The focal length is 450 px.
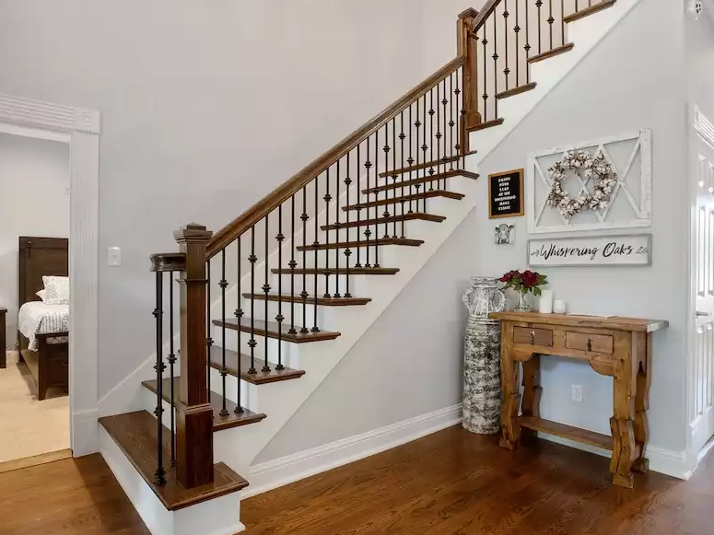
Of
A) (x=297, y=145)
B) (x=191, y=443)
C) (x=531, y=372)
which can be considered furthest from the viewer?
(x=297, y=145)

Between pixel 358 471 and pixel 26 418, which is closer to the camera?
pixel 358 471

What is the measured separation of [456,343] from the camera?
138 inches

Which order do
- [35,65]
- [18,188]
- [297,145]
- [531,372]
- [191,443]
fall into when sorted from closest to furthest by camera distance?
[191,443]
[35,65]
[531,372]
[297,145]
[18,188]

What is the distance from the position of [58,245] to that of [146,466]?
17.4 ft

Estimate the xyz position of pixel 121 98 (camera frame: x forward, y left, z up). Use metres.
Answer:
(2.92, 1.57, 1.12)

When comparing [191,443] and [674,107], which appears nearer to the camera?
[191,443]

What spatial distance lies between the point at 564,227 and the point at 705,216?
81 centimetres

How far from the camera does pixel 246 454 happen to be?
88.9 inches

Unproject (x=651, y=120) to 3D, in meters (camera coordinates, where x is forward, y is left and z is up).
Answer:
(2.83, -1.69, 0.85)

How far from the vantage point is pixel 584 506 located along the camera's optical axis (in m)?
2.31

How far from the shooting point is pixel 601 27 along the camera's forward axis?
3.06 m

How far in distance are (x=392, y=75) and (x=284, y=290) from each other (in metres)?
2.58

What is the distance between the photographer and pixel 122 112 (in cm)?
292

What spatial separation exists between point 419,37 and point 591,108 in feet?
8.11

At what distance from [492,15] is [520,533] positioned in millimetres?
4655

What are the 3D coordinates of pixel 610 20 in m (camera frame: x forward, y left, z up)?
(3.02, -1.55, 1.52)

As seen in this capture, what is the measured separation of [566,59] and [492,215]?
43.6 inches

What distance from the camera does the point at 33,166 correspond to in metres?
5.95

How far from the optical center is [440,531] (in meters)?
2.03

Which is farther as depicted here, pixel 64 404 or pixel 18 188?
pixel 18 188

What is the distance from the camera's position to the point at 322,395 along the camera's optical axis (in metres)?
2.61

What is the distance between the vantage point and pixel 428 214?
3.23m
